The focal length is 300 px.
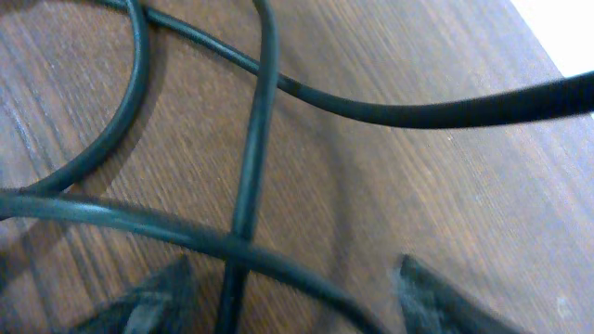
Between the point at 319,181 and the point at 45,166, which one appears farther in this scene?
the point at 319,181

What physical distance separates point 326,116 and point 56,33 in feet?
0.38

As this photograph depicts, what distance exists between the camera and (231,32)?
5.78 inches

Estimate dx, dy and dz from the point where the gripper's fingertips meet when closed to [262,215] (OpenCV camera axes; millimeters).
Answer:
(-13, -15, 26)

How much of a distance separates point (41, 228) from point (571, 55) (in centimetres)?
40.6

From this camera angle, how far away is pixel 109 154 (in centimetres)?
10.6

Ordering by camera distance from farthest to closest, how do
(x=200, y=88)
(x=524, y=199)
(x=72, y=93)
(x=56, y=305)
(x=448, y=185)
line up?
(x=524, y=199), (x=448, y=185), (x=200, y=88), (x=72, y=93), (x=56, y=305)

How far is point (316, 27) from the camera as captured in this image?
6.80 inches

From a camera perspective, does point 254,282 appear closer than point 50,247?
No

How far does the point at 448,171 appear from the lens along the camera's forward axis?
0.17 m

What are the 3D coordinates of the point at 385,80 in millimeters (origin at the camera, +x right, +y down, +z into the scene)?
(55, -51, 181)

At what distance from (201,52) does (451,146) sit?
15.2cm

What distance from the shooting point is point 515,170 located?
0.667 feet

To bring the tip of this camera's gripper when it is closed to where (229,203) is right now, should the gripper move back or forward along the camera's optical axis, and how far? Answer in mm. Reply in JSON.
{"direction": "forward", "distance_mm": 22}

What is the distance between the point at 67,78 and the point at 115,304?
8.9 cm

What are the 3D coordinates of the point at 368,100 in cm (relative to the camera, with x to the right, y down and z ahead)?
(4.2, -3.6, 16.9)

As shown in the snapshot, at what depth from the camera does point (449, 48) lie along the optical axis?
224mm

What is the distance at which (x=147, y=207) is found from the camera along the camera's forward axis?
10.5 centimetres

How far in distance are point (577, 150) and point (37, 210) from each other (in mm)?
353

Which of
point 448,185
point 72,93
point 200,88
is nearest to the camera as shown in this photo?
point 72,93

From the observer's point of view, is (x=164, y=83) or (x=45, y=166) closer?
(x=45, y=166)

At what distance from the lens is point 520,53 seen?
0.27 meters

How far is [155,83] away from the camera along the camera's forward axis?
0.12 meters

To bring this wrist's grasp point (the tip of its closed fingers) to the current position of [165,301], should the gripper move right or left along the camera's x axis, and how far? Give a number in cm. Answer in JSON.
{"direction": "left", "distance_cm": 3.1}

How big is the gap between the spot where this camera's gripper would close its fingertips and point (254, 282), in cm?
2.3

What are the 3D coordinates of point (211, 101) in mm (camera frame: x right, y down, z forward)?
(-36, -27, 129)

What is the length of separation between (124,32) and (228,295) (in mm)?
113
